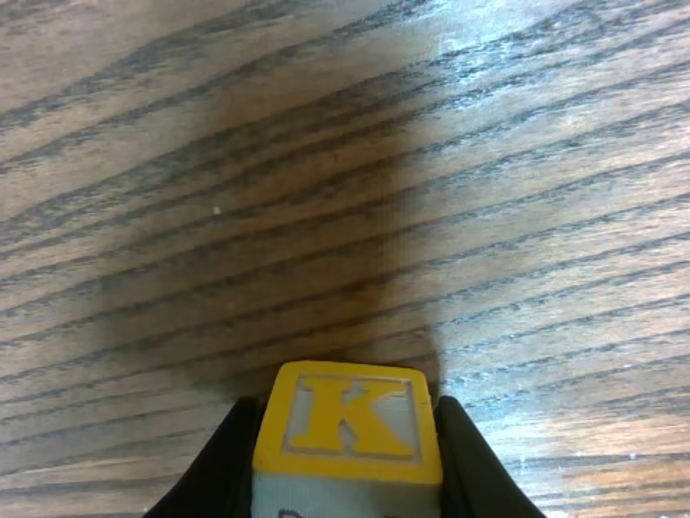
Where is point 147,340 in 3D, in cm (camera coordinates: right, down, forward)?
(-4.2, 1.7, 9.7)

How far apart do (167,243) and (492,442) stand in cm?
8.1

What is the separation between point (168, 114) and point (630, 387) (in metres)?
0.108

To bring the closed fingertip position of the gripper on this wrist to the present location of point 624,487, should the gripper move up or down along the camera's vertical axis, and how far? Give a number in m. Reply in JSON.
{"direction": "down", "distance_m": 0.018}

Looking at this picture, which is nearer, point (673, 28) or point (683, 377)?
point (673, 28)

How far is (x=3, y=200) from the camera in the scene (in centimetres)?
8.8

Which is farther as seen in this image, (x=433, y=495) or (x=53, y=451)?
(x=53, y=451)

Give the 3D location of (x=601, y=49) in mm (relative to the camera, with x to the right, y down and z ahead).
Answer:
(43, -35, 79)

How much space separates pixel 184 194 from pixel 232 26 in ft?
0.101

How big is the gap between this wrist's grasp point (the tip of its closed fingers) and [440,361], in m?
0.026

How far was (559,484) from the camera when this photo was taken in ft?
0.353

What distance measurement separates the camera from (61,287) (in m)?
0.094

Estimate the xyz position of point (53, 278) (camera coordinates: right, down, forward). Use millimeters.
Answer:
(-59, 4, 93)

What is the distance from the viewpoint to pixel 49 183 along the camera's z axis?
87mm

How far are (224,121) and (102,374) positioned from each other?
0.061 meters

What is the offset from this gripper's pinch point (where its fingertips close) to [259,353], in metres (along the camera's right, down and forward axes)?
(-0.015, -0.014, 0.003)

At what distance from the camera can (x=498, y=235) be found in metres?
0.089

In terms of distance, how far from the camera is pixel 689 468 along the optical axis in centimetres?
10.6

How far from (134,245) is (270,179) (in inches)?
1.20

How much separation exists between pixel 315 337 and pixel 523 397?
46 mm

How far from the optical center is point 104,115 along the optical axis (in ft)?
0.273

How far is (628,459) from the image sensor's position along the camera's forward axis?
0.105m

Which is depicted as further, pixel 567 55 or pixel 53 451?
pixel 53 451

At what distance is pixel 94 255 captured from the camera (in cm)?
9.1

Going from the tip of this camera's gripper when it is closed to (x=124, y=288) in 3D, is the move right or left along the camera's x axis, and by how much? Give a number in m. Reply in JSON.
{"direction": "left", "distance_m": 0.042}
